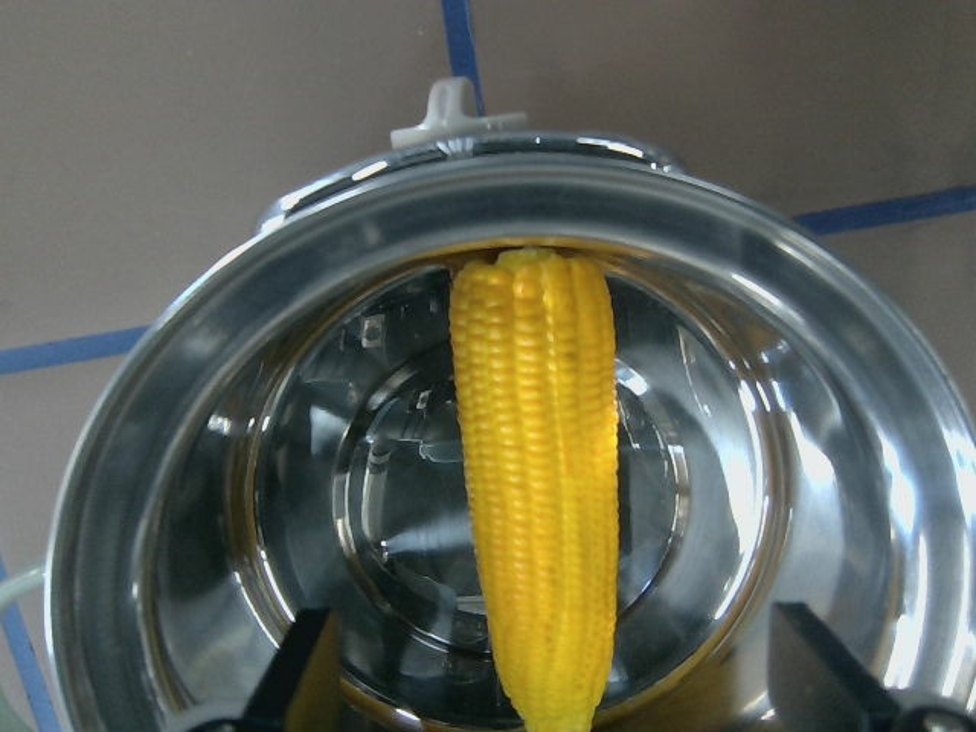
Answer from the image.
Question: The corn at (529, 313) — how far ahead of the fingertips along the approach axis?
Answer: 45 mm

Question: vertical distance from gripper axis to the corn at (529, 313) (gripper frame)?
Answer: 69 mm up

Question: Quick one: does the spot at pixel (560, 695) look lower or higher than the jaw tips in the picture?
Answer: lower

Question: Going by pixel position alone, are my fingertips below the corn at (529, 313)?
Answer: yes

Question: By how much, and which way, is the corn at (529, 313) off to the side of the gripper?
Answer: 2 mm left

